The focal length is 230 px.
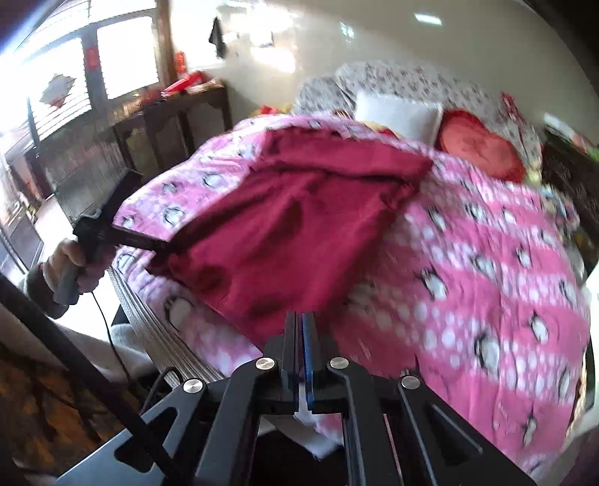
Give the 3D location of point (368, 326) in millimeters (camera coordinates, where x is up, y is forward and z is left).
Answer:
(-76, 235, -80)

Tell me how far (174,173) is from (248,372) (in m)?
0.616

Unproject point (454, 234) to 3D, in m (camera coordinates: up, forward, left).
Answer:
(0.036, 0.309, -0.258)

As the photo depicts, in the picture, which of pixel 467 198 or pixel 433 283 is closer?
pixel 433 283

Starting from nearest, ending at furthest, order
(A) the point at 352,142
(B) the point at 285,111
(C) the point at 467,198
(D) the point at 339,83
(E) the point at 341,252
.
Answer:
(E) the point at 341,252 < (C) the point at 467,198 < (A) the point at 352,142 < (D) the point at 339,83 < (B) the point at 285,111

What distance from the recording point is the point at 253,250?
322 mm

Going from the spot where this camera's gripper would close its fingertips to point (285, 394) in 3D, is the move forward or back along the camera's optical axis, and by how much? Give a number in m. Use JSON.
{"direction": "back", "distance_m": 0.063}

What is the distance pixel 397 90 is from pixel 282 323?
1135mm

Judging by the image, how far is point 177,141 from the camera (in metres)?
2.268

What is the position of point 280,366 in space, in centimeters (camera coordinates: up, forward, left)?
(-4.0, 7.8, 0.5)

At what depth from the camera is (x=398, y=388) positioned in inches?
2.48

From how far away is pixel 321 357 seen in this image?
8.1 cm

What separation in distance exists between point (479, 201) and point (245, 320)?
495 mm

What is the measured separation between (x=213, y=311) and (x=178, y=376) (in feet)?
0.313

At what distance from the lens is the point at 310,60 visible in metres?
1.145

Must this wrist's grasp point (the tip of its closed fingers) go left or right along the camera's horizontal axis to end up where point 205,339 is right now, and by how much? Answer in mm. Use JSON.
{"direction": "left", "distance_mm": 107}

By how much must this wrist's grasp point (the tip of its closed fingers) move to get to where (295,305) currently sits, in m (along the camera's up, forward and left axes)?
(-0.018, 0.125, 0.001)

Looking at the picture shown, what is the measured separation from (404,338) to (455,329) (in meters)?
0.069

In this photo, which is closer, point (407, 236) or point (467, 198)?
point (407, 236)

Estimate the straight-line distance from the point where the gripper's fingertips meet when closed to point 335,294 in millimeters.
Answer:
132

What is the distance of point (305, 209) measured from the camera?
14.49 inches

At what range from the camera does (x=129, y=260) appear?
340mm

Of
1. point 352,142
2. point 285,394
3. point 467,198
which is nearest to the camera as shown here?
point 285,394

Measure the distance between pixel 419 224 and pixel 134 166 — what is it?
2.647m

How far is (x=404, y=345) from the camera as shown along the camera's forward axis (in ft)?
0.712

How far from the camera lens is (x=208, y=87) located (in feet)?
4.956

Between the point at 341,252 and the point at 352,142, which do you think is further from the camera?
the point at 352,142
